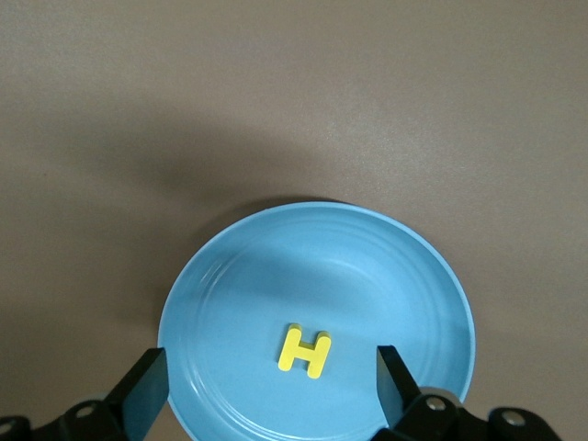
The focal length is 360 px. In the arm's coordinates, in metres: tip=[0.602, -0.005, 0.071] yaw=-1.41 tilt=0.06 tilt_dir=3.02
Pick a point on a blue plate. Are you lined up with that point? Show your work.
Blue plate: pixel (340, 270)
Going straight down, the gripper lands at: (280, 294)
Error right in the picture ≈ 0.039 m
Error up in the picture ≈ 0.016 m
Picture right, in the arm's axes = (cos(yaw), sin(yaw)) = (cos(-1.41), sin(-1.41)) = (0.160, -0.987)
Picture up, in the arm's axes = (-sin(yaw), cos(yaw)) = (0.987, 0.160)
Move = error right × picture right + error up × picture up = 0.039 × (0.160, -0.987) + 0.016 × (0.987, 0.160) = (0.022, -0.036) m
Goal = tip + move = (0.602, -0.005) + (0.022, -0.036) = (0.624, -0.041) m
Length of the move = √(0.022² + (-0.036)²) = 0.042 m
Lined up (within 0.02 m)? 0.042 ≥ 0.02, so no
